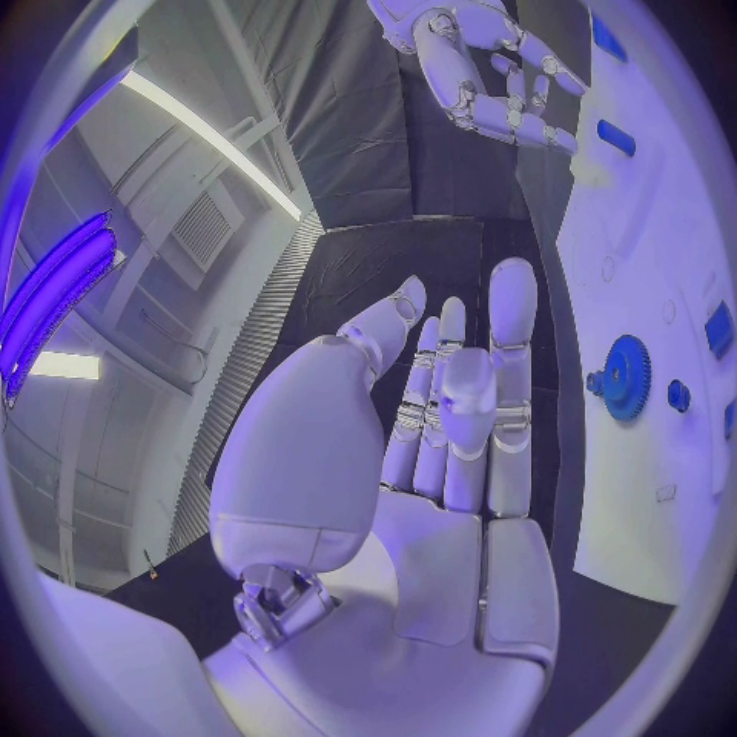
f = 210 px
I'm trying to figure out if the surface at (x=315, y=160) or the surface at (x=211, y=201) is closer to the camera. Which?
The surface at (x=315, y=160).

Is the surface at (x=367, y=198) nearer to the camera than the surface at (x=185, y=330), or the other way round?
The surface at (x=367, y=198).

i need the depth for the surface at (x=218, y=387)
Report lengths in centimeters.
123.5 cm.

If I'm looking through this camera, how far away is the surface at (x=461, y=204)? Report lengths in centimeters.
97.7 cm.

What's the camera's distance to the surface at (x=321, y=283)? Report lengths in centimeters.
116.2 cm.

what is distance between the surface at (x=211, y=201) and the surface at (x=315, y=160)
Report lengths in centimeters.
114.9 cm.

